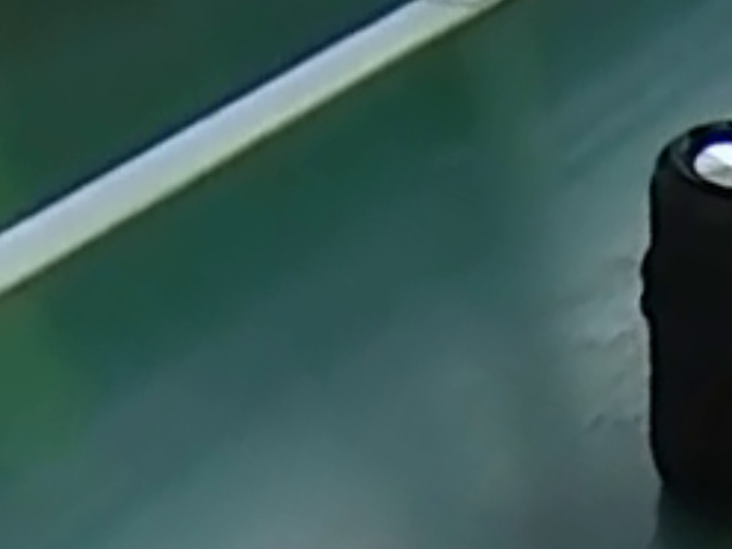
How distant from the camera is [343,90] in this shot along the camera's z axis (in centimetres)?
117.9

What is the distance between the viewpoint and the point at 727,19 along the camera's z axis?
124.1 centimetres

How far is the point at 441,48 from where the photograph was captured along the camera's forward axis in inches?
49.42

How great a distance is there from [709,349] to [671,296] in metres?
0.028

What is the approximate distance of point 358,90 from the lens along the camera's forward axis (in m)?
1.176

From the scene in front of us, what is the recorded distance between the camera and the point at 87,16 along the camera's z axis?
1.877 metres

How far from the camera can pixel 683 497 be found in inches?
29.41

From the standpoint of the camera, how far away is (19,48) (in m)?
1.796

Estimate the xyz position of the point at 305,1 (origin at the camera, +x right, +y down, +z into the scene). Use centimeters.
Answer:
(-5.9, -26.8, 182.9)

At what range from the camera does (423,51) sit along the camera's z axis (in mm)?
1244

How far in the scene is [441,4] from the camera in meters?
1.283

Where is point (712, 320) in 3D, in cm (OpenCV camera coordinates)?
(13.2, 1.7, 70.1)

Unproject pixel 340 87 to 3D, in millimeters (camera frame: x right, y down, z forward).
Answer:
(-16, -120, 1186)
